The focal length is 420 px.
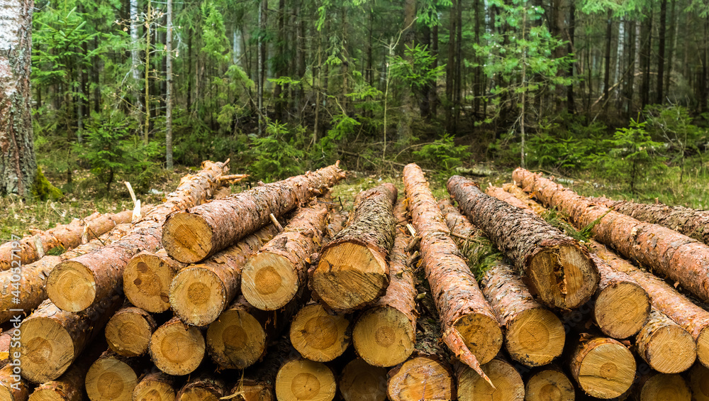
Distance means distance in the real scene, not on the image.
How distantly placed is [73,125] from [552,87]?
17.4 meters

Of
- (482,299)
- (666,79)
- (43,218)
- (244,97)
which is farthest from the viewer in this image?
(666,79)

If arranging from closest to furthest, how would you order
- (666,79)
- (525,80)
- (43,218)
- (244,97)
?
(43,218) → (525,80) → (244,97) → (666,79)

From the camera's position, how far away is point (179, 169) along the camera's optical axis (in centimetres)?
1406

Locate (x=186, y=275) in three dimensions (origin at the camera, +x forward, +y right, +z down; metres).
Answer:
(3.11, -1.25, 0.55)

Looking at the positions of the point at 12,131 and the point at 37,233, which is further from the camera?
the point at 12,131

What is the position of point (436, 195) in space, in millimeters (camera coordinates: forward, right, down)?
(10633, 2071, -126)

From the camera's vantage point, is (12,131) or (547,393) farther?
(12,131)

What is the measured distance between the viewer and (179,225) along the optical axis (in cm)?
326

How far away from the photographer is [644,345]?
10.1 feet

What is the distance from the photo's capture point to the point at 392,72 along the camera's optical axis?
1441 centimetres

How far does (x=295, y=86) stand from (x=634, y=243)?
13.8 m

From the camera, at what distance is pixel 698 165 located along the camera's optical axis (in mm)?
13477

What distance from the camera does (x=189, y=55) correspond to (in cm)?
1709

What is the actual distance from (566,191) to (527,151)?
7.41 meters

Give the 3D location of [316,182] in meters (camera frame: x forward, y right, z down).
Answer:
(7.25, -0.65, -0.31)

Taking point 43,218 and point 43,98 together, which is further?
point 43,98

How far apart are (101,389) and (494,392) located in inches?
123

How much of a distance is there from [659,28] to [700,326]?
2347cm

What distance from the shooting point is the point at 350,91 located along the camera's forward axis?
1608 cm

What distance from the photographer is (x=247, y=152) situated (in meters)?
13.7

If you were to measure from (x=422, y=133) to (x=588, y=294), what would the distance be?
47.5ft

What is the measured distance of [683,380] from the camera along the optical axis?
3256mm
